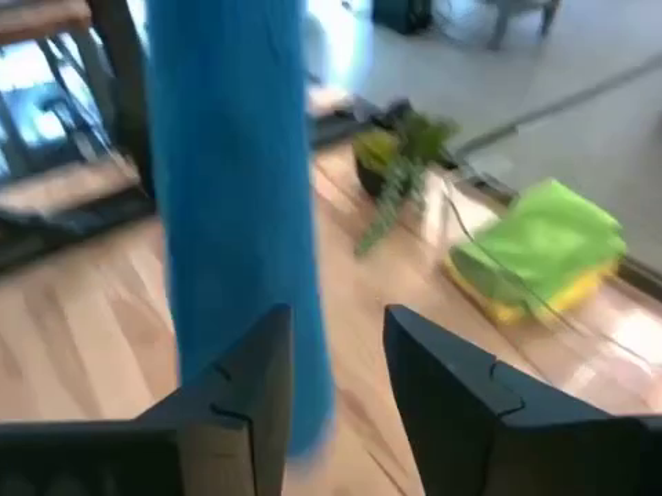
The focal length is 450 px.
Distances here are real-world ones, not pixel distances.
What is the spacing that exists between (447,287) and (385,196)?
143mm

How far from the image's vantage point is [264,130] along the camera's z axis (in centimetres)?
11.4

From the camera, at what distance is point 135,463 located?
0.03m

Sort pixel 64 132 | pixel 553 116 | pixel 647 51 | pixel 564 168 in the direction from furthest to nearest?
pixel 647 51
pixel 553 116
pixel 564 168
pixel 64 132

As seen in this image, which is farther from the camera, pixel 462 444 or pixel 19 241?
pixel 19 241

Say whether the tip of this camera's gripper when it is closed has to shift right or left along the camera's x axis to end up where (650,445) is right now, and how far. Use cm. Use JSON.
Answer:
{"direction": "right", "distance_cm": 2.2}

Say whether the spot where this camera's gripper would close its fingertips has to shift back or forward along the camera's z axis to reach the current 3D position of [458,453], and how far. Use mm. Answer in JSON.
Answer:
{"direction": "back", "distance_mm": 38}

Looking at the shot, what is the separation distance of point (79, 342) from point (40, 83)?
239.2 cm

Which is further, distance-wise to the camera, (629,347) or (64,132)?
(64,132)

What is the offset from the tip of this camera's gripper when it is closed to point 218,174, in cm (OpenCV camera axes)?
(-3.4, -3.7, 0.6)

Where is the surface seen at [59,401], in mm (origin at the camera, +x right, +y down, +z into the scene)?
(-255, 144, 405)

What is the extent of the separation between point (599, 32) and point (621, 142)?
167.6 cm

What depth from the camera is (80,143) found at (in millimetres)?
1877

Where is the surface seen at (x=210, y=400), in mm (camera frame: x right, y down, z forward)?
(-17, 21, 61)

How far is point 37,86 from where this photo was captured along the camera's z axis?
2242mm

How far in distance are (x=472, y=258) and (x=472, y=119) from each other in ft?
7.63

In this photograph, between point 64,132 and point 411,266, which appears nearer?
point 411,266

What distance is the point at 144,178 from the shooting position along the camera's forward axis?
58.6cm

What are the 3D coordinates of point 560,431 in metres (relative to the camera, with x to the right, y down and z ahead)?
(0.025, 0.020, 0.051)

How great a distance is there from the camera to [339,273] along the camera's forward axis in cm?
52.9

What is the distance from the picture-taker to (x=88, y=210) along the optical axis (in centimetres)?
58.7

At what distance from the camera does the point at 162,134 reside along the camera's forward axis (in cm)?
11.9

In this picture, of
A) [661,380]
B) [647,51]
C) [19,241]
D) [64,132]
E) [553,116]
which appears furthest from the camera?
[647,51]

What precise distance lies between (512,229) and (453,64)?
3.00 metres

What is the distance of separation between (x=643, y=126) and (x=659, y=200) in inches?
27.05

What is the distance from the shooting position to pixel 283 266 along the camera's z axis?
4.95 inches

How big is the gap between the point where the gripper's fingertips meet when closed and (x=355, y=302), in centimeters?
39.2
